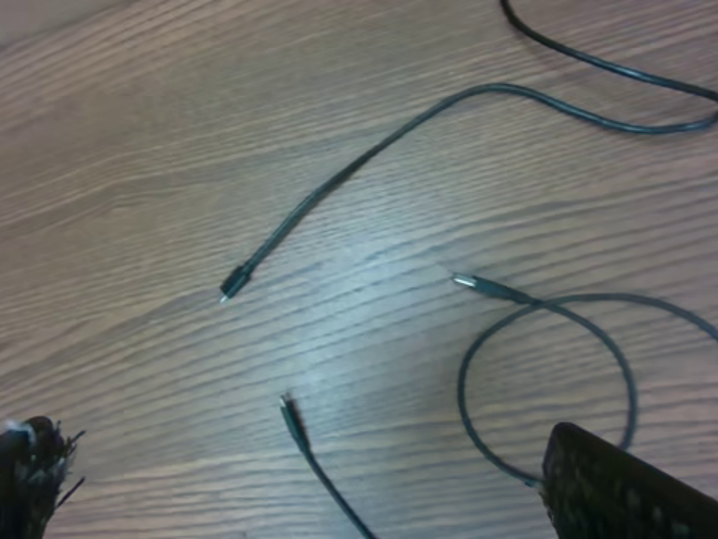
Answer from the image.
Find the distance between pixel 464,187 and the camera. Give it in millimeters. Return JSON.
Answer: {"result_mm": 346}
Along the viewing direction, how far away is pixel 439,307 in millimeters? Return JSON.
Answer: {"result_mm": 339}
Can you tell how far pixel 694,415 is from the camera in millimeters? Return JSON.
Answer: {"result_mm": 319}
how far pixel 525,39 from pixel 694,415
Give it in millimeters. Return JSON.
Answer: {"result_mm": 269}
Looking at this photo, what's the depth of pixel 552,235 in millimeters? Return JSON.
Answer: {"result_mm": 337}
